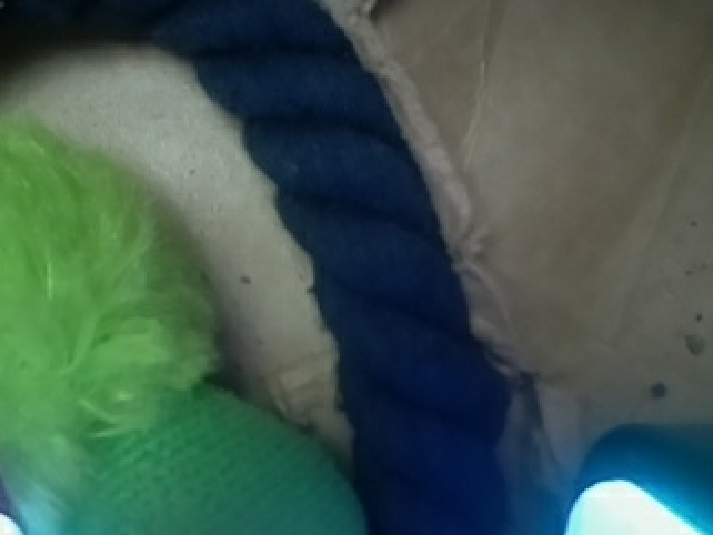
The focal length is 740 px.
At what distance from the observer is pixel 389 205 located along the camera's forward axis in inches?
3.12

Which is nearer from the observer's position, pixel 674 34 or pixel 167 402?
pixel 167 402

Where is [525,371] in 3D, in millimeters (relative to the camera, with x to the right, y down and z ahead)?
(20, 12, 89)

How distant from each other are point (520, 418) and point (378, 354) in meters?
0.021

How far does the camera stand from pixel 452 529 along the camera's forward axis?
0.079 meters

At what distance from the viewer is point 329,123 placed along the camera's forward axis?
79mm

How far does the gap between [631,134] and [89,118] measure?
0.067 meters

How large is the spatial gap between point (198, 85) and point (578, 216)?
0.050 m

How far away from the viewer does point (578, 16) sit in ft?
0.297

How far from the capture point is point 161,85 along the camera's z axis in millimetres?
90

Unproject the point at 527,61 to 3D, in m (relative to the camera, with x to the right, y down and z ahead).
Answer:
(0.021, -0.025, 0.090)

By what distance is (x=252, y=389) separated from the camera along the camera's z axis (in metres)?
0.088

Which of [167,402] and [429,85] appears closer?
[167,402]

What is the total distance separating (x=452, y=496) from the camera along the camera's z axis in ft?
0.259

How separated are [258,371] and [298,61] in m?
0.037

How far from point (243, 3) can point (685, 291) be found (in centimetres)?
6.3

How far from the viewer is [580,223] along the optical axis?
0.091m

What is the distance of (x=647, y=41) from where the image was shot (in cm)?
9.2

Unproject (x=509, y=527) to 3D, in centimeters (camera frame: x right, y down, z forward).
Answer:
(1.8, 3.0, 8.8)
